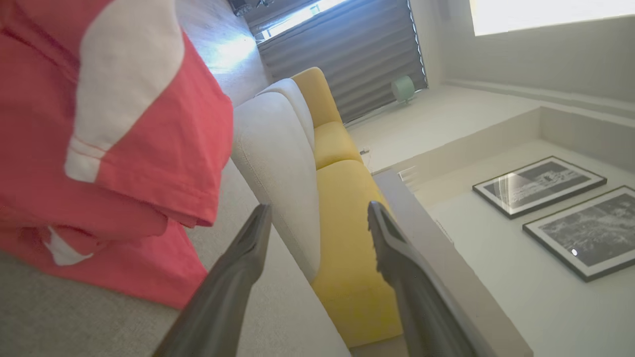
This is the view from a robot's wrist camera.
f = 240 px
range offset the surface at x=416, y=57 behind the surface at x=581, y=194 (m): 2.10
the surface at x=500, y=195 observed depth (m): 1.63
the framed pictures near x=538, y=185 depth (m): 1.56
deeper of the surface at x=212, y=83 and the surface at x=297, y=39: surface at x=297, y=39
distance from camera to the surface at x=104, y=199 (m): 0.12
